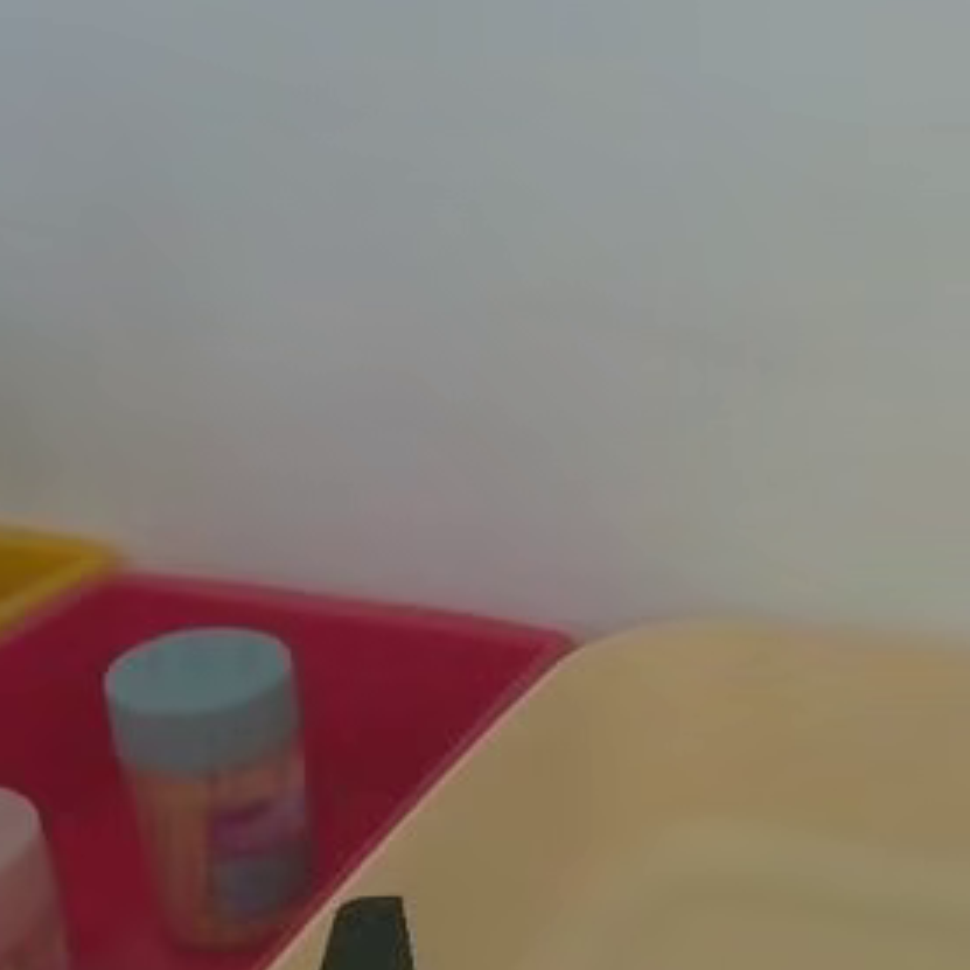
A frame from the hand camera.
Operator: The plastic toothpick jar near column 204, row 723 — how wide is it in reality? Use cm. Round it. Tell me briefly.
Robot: Something like 4 cm.
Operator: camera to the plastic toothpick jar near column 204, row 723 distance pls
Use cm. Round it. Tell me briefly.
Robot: Its depth is about 35 cm.
